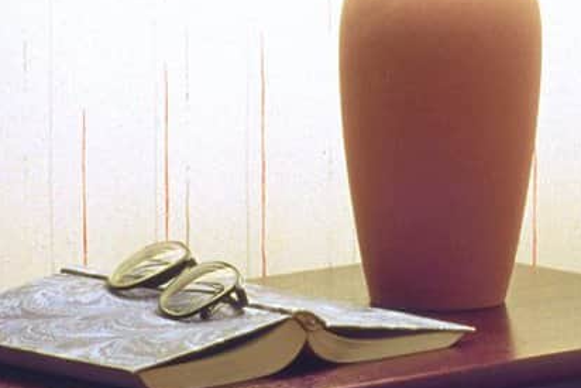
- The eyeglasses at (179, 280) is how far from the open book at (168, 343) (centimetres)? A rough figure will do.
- 10 cm
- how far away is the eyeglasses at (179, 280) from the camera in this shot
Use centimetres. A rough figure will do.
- 232 cm
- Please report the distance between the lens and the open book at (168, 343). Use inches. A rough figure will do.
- 88 in
